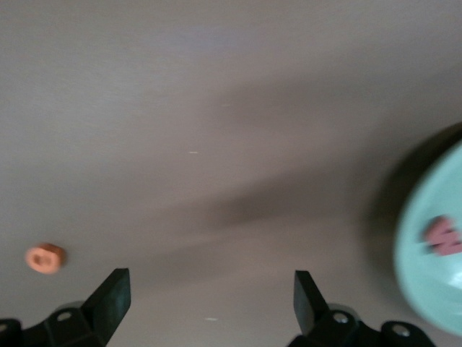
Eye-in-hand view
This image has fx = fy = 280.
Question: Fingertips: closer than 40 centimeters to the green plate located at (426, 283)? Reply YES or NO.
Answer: YES.

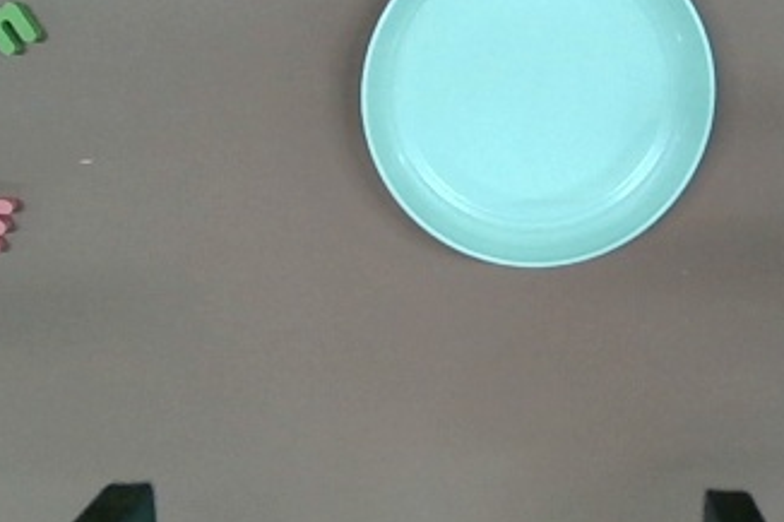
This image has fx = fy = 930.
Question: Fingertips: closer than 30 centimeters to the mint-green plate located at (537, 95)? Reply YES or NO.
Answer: NO.

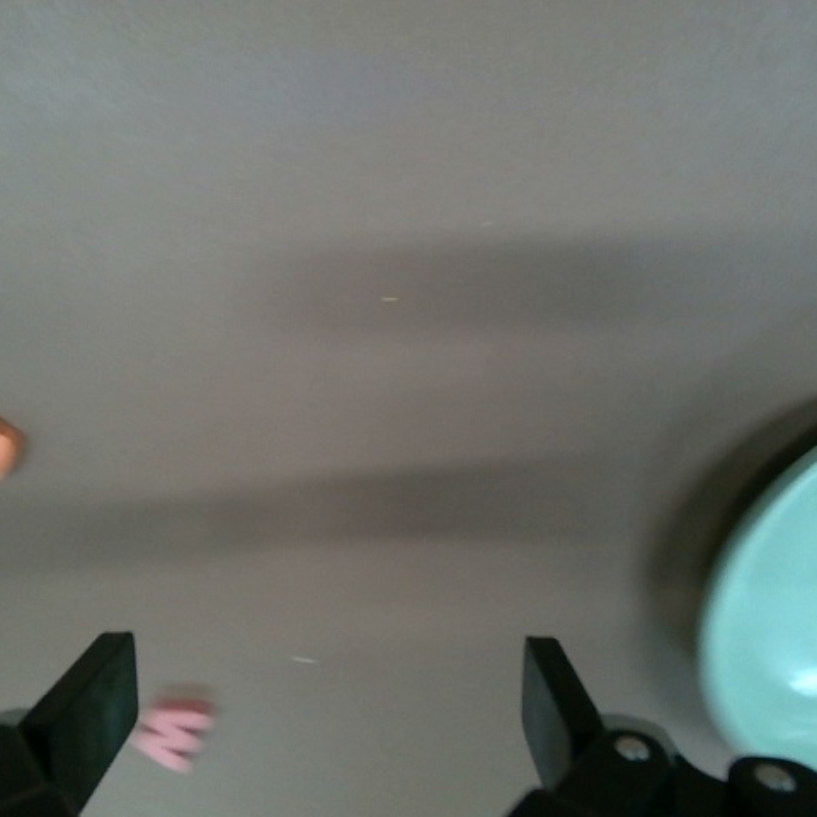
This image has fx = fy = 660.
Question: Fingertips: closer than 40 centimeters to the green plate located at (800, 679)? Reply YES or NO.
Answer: YES.

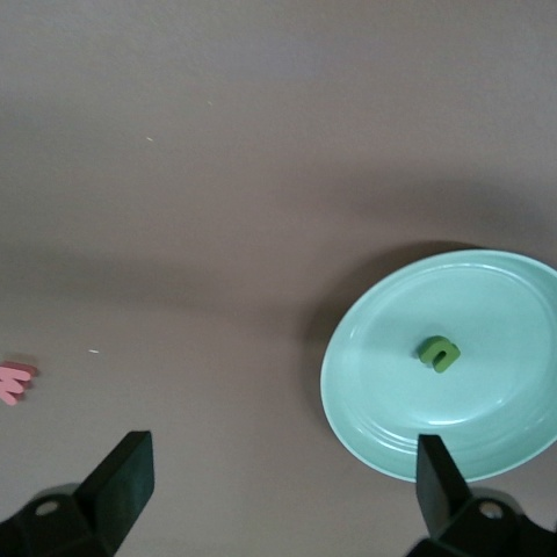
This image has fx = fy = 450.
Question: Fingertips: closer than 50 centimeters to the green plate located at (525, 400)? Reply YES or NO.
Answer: YES.

